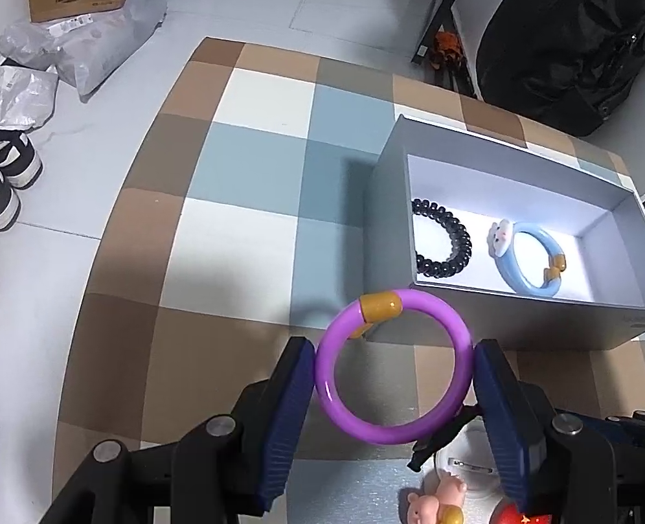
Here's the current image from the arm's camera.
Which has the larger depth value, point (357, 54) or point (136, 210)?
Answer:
Point (357, 54).
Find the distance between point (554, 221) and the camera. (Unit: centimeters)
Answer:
24.8cm.
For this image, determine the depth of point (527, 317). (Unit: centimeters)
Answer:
16.3cm.
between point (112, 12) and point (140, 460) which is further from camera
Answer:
Point (112, 12).
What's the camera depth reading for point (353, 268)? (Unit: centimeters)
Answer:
21.1cm.
